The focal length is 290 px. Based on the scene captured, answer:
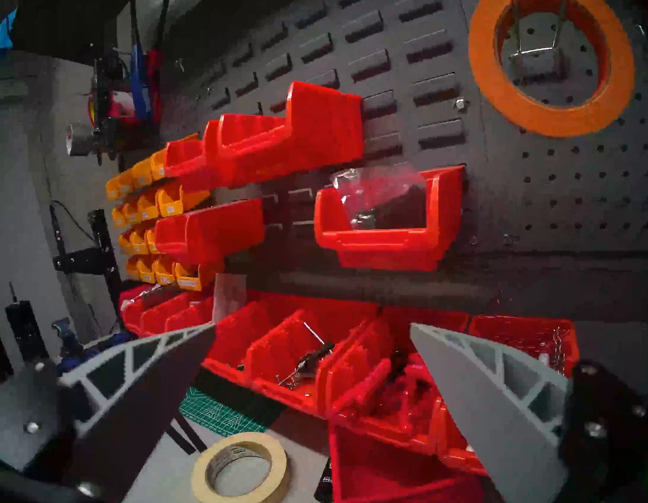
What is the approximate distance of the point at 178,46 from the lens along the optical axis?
1.734ft

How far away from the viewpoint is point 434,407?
0.212 m

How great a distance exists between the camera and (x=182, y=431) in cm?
40.2

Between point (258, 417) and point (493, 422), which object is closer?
point (493, 422)

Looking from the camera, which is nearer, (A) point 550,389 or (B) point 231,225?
(A) point 550,389

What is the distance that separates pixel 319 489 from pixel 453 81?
467mm

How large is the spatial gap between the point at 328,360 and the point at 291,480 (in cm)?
16.9

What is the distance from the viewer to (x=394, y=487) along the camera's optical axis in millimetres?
273

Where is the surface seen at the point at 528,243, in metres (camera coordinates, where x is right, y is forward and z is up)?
(0.224, 0.298, 0.008)

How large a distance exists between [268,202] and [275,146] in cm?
24.5

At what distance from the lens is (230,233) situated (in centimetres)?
44.1

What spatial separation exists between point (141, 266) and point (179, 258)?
385mm

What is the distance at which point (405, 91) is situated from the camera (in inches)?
12.95

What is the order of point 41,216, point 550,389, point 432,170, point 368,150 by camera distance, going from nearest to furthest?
point 550,389
point 432,170
point 368,150
point 41,216

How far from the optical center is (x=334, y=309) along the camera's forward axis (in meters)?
0.418

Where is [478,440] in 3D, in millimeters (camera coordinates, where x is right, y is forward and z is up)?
(45, 75, -54)

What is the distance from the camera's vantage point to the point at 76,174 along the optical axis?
1.435m

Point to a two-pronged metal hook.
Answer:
(517, 27)
